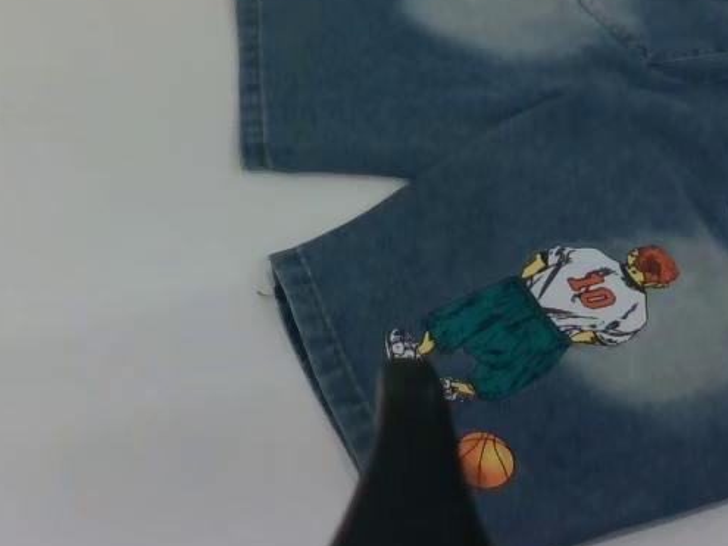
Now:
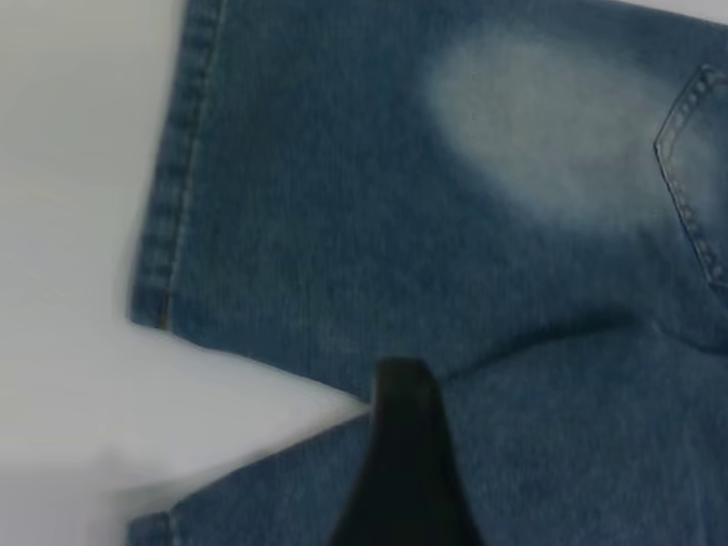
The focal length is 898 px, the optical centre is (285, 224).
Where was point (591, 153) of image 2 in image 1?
[532, 13]
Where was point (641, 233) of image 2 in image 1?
[585, 48]
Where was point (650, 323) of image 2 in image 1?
[601, 85]
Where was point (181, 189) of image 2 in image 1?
[258, 95]
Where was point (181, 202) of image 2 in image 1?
[259, 101]
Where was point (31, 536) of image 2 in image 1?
[210, 286]
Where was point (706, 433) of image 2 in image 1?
[664, 135]
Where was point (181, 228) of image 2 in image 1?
[263, 113]
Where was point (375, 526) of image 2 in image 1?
on the gripper
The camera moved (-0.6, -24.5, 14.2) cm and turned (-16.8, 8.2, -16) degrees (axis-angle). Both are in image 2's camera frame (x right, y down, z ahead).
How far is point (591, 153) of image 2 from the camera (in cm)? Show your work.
Match in image 1: (532, 13)
Lens distortion: small
Corrected for the turn = (532, 13) rotated by (16.8, -8.2, 16) degrees = (508, -209)
Parallax in y = -209 - 153 = -362 px
Pixels from centre = -209 - 224 = -433 px
Depth = (focal length * move down - pixels from centre * move ahead) / parallax = (898 * (-24.5) - (-433) * 14.2) / (-362) = (-22001 - (-6148.6)) / (-362) = -15852.4 / (-362) = 43.8 cm
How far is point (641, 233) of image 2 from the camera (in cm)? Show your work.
Match in image 1: (585, 48)
Lens distortion: small
Corrected for the turn = (585, 48) rotated by (16.8, -8.2, 16) degrees = (545, -152)
Parallax in y = -152 - 233 = -385 px
Pixels from centre = -152 - 224 = -376 px
Depth = (focal length * move down - pixels from centre * move ahead) / parallax = (898 * (-24.5) - (-376) * 14.2) / (-385) = (-22001 - (-5339.2)) / (-385) = -16661.8 / (-385) = 43.3 cm
